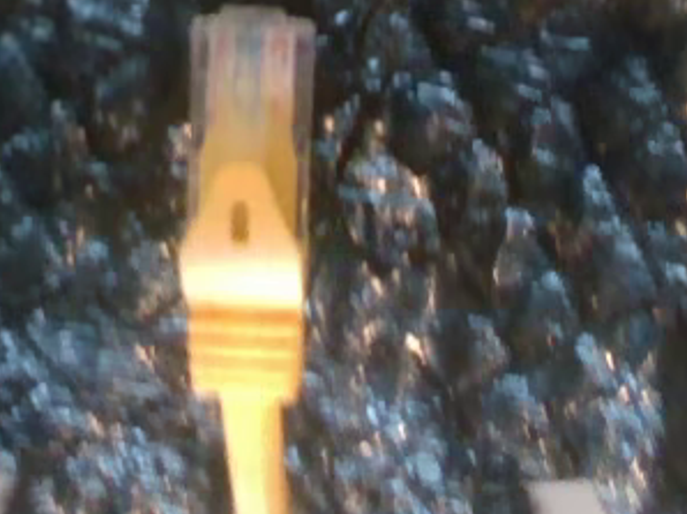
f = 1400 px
[request] i need the depth for the spot at [245, 114]
In millimeters, please. Leave out the unit.
[reply] 139
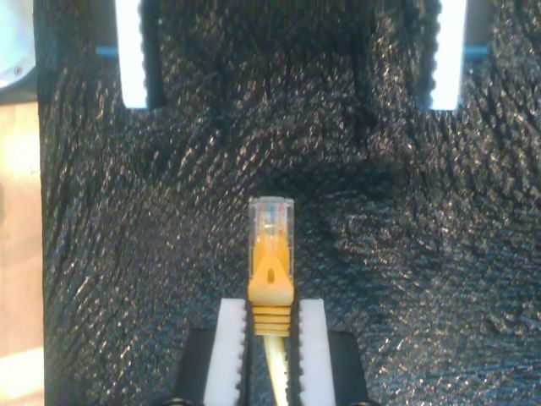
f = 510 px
[request] i need the depth for the spot at [155, 353]
In millimeters, please. Leave out the unit.
[reply] 399
